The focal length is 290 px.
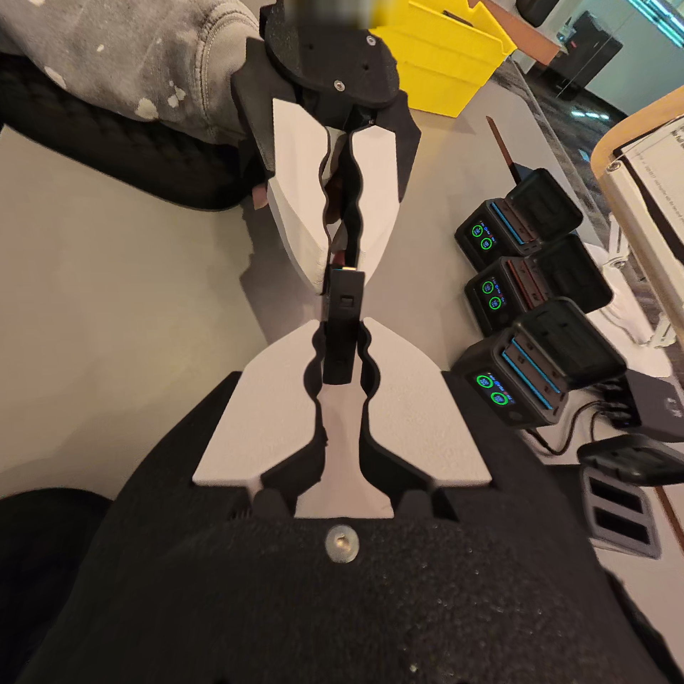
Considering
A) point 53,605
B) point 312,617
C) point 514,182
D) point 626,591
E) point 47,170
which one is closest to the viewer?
point 312,617

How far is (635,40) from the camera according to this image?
127.36 inches

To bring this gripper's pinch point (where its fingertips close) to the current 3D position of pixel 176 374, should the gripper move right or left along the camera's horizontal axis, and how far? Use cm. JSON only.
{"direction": "left", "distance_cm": 10.4}

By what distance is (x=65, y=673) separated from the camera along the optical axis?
0.123ft

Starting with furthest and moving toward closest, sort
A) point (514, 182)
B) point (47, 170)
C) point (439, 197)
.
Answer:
point (514, 182), point (439, 197), point (47, 170)

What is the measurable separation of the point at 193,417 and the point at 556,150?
3699 mm

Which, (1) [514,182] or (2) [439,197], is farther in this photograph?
(1) [514,182]

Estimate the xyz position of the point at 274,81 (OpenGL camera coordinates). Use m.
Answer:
(-0.032, 0.125, -0.138)

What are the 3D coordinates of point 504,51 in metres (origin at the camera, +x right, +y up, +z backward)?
(0.228, 0.406, -0.402)

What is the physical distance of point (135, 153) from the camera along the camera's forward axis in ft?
0.686

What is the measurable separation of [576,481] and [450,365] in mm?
120

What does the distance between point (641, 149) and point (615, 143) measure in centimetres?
3.5

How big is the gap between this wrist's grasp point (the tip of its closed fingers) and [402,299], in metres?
0.150

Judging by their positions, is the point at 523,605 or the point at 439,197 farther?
the point at 439,197

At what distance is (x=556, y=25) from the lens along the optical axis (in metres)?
2.937

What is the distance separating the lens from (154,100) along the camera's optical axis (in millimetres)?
208

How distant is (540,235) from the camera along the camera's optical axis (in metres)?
0.329

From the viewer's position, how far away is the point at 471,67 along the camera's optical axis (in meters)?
0.398

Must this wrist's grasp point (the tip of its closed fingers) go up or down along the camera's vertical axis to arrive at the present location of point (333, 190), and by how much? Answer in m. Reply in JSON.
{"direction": "up", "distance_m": 0.089}

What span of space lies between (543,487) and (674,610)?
0.377 m

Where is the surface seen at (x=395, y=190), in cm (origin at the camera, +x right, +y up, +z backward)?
(2.8, 8.0, -15.1)

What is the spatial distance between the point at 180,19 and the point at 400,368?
0.262 meters

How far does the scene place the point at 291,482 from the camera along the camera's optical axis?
70mm

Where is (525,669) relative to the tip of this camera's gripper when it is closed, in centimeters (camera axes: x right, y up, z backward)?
(2.4, -5.1, 10.7)

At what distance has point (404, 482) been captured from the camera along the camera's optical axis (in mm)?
67

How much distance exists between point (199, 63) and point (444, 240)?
269mm

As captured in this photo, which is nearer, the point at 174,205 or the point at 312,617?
the point at 312,617
